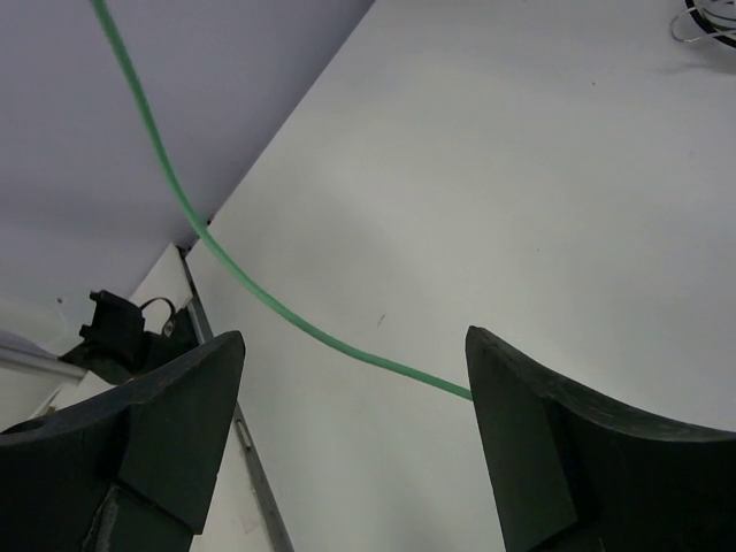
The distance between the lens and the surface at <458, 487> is 30.6 cm.
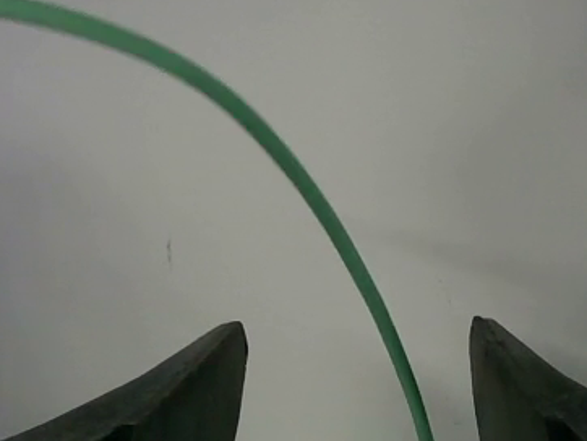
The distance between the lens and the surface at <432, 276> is 22.4 cm.
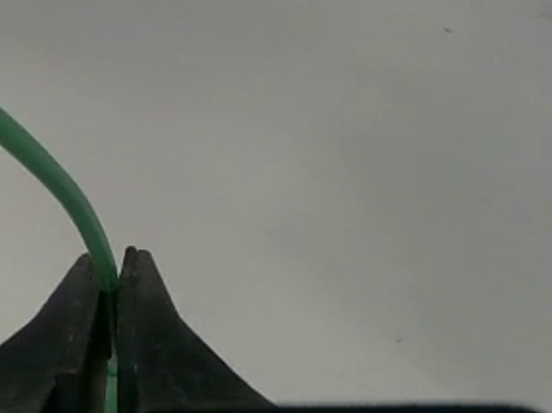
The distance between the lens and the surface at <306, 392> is 32.8 cm.
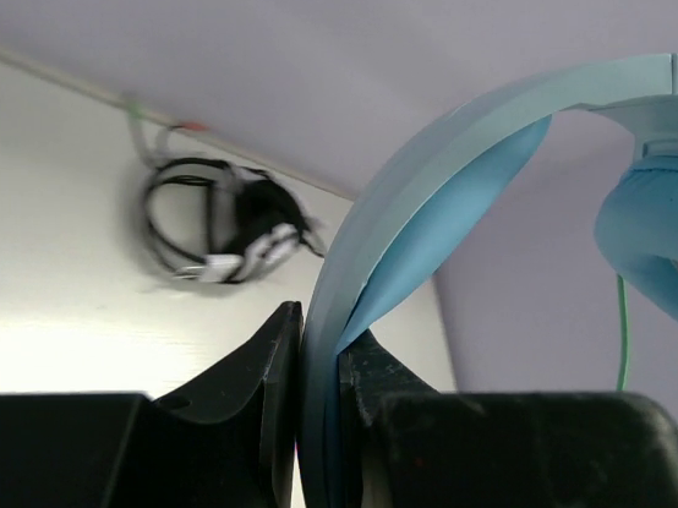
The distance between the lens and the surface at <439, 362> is 87.7 cm.
